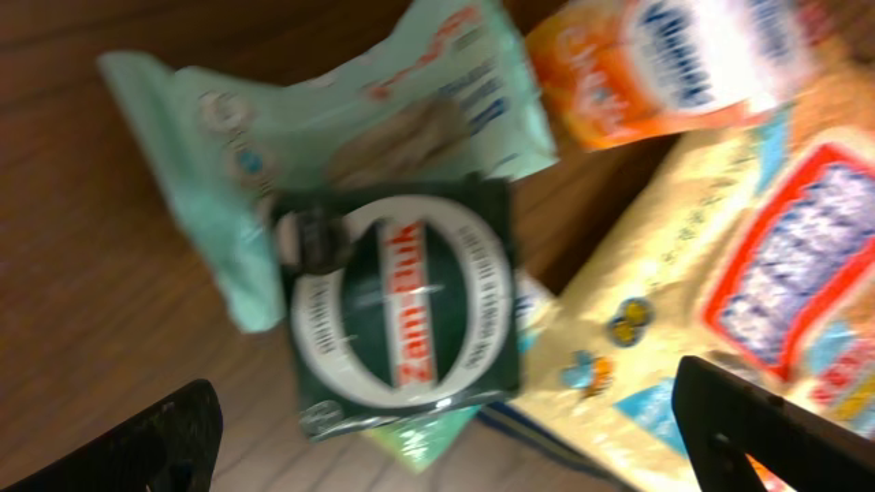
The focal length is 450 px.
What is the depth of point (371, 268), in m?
0.109
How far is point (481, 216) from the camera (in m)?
0.116
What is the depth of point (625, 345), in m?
0.159
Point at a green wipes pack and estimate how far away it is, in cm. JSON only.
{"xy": [216, 115], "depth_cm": 11.2}
